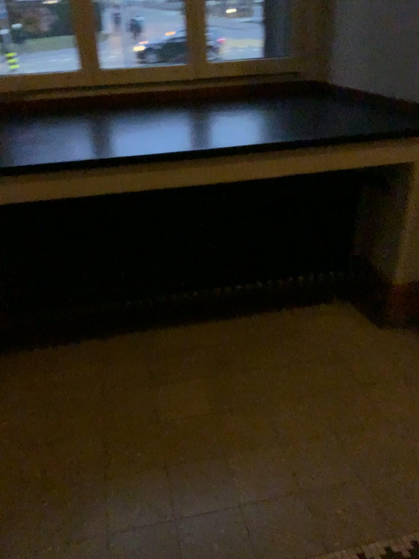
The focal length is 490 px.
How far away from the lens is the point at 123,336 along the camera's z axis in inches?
90.4

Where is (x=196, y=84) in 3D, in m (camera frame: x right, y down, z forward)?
(-0.07, -1.02, 2.55)

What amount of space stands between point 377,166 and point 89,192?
3.81 ft

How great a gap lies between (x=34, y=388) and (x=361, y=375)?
4.39 ft

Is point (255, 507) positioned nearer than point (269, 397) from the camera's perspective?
Yes

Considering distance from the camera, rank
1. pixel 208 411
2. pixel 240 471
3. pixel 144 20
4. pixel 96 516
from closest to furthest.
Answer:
pixel 96 516
pixel 240 471
pixel 208 411
pixel 144 20

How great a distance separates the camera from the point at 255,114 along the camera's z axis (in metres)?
2.68

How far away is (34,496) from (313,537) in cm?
87

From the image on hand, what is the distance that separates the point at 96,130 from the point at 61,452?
4.76 ft

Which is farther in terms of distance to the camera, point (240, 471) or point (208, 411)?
point (208, 411)

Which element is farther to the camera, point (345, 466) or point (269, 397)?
point (269, 397)

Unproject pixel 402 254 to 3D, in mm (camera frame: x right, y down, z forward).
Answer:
(828, -110, 2091)

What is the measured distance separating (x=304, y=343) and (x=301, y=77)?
4.72ft

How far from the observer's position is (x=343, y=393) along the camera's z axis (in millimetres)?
1908

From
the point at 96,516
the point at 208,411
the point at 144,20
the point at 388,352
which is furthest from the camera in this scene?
the point at 144,20

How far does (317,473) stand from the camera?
5.22 feet

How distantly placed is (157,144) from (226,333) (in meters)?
0.91

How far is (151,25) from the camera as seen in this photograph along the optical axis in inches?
95.0

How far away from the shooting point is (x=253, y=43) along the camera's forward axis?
315cm

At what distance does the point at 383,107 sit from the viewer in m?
2.19

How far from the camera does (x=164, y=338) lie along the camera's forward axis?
227 centimetres

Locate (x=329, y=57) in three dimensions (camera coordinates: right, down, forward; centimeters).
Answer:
(62, -114, 250)

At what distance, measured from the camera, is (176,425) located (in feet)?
5.90
